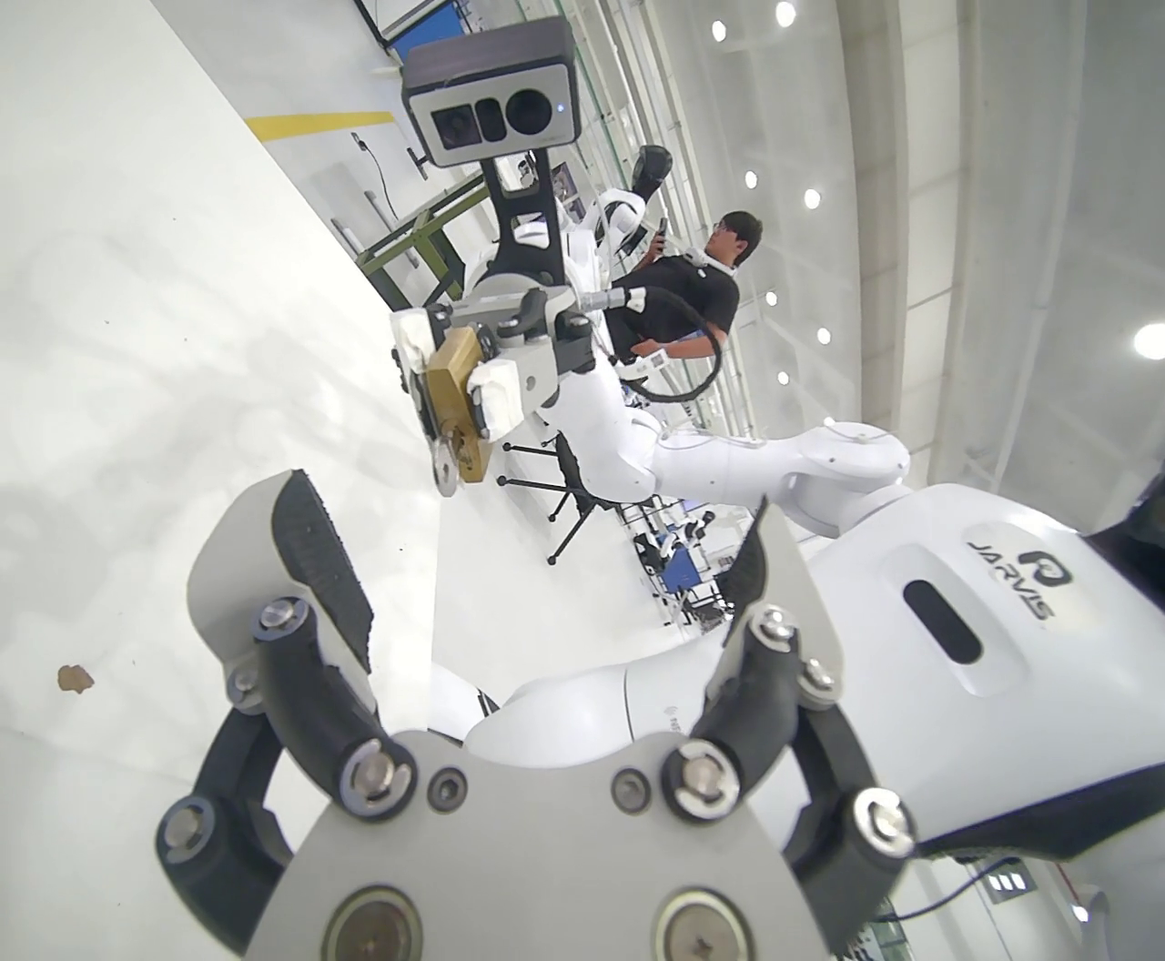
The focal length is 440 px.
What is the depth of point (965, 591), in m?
0.30
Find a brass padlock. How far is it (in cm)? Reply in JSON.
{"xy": [452, 375], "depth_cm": 12.9}
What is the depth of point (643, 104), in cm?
443.4
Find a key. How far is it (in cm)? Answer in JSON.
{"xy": [444, 470], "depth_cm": 14.3}
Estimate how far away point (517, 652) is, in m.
1.96
